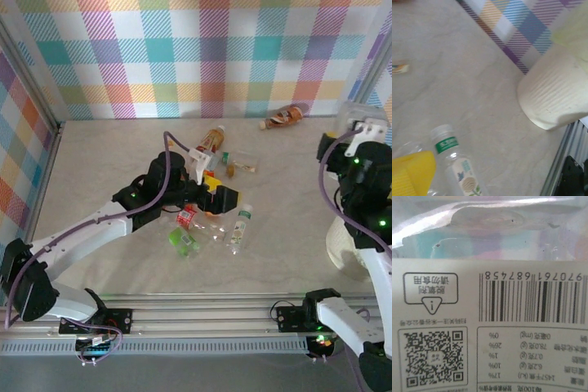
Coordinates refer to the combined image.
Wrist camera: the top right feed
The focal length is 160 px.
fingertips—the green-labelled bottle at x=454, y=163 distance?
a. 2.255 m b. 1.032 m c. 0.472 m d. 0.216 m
d
